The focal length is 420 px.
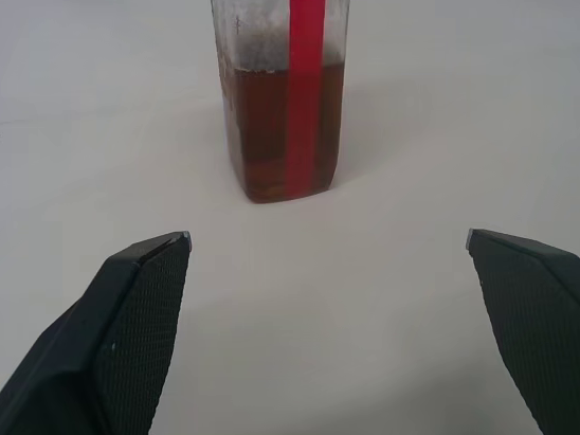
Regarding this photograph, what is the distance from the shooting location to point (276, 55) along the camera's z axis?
14.4cm

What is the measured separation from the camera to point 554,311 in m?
0.070

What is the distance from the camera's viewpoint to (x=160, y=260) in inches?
3.29

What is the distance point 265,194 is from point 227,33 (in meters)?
0.067

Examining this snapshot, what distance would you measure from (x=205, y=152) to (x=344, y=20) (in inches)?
3.91

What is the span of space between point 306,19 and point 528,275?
0.106 m

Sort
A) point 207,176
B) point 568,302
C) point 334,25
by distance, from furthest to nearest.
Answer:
1. point 207,176
2. point 334,25
3. point 568,302

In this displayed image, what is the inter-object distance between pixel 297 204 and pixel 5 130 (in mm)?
169

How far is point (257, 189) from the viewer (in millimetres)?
179

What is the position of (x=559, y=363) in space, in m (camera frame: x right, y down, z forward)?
(0.045, 0.024, 0.068)

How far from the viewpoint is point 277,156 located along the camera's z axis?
16.9 centimetres

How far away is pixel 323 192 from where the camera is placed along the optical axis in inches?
7.55

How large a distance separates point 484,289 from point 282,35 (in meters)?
0.102

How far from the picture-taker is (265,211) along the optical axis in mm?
184

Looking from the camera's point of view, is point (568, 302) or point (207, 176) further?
point (207, 176)

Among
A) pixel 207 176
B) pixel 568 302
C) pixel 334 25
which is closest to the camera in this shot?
pixel 568 302

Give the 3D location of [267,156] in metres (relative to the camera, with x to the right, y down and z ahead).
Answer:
(-0.009, -0.025, 0.168)

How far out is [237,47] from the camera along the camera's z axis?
141mm

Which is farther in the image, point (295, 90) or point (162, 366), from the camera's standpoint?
point (295, 90)

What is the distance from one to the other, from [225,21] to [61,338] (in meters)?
0.114

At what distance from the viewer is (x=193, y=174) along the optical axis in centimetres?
20.1

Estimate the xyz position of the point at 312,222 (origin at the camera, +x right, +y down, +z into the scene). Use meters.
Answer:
(0.010, 0.002, 0.178)
